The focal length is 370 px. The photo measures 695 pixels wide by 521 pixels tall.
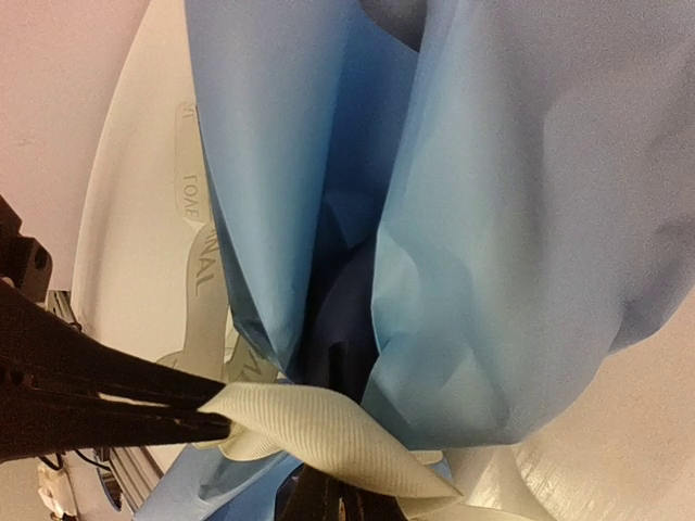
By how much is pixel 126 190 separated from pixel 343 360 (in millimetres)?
348

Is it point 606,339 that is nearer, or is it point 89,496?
point 606,339

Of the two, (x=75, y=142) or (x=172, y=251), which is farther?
(x=75, y=142)

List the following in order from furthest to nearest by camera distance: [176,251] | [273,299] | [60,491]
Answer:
[60,491], [176,251], [273,299]

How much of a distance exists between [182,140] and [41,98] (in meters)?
0.330

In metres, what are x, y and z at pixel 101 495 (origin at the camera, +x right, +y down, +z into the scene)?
(-0.340, 0.335, 0.387)

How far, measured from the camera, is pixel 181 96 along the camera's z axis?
285 mm

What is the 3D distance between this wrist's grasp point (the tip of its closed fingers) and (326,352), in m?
0.028

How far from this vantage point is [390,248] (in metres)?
0.101

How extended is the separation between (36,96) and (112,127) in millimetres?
135

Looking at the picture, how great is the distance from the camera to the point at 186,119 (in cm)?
27.2

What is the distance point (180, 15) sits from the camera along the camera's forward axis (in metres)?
0.324

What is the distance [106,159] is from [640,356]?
1.774ft

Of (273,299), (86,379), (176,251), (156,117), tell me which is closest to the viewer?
(86,379)

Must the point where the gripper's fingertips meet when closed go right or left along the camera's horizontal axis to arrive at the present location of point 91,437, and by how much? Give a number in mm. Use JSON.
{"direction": "left", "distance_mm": 50}

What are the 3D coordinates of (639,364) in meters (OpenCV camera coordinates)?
(0.096, 0.033, 0.090)

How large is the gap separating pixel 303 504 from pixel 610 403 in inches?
4.02

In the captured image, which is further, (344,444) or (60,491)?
(60,491)

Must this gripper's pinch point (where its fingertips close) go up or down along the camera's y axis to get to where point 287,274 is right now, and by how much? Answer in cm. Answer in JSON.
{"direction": "up", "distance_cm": 4.8}

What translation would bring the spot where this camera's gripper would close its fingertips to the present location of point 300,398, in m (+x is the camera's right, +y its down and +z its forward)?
(-0.011, -0.022, -0.018)

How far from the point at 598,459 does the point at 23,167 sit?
63.6 centimetres

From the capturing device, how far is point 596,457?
94mm

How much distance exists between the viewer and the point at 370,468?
0.069 metres

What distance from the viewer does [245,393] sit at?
0.245 ft

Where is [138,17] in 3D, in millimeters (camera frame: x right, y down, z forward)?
(-305, -369, 428)

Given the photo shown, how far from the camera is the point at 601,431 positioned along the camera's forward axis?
9.5cm

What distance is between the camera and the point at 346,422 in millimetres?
75
